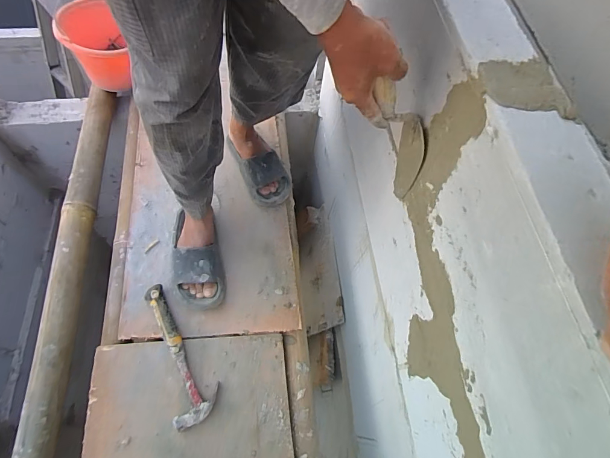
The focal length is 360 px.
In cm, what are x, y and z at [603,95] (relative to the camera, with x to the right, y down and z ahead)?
(36.0, -16.2, 48.3)

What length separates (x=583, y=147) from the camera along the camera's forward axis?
357 mm

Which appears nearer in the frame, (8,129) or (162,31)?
(162,31)

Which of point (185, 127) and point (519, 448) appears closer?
point (519, 448)

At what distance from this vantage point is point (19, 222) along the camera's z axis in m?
1.147

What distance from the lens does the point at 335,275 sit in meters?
1.044

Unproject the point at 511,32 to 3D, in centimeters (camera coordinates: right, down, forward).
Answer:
(22.9, -22.0, 43.3)

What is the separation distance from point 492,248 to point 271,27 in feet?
1.421

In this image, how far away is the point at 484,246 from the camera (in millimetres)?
392

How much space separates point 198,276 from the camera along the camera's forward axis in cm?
73.8

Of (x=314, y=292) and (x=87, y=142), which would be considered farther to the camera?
(x=314, y=292)

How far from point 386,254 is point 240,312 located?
0.328m

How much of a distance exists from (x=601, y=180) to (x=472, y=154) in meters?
0.108

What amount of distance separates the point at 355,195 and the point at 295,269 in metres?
0.218

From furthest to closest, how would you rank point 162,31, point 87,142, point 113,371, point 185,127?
point 87,142 → point 113,371 → point 185,127 → point 162,31

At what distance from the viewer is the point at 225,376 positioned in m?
0.708

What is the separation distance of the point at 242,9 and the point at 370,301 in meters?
0.582

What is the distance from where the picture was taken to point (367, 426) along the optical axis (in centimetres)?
84.8

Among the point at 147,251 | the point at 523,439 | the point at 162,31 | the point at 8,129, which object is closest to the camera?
the point at 523,439

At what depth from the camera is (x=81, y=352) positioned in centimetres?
72.8

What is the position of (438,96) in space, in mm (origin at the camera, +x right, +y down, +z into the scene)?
(161, -161, 462)

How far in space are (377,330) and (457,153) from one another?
0.423 metres

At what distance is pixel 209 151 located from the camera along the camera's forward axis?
0.638 metres
